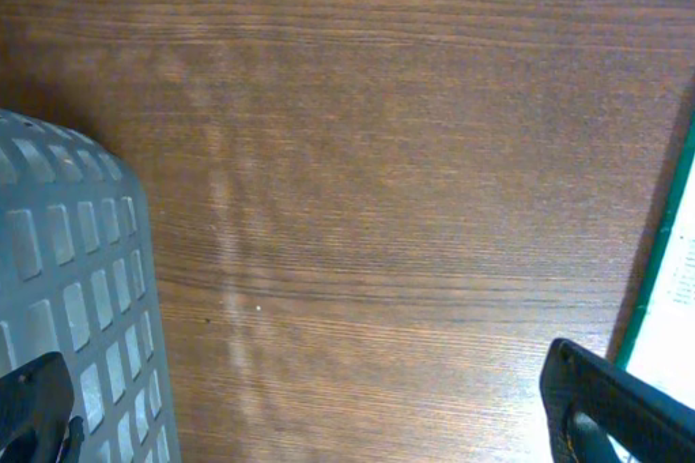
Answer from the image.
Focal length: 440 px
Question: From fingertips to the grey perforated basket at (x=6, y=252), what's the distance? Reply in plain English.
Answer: The grey perforated basket at (x=6, y=252) sits 11.6 cm from the gripper's fingertips.

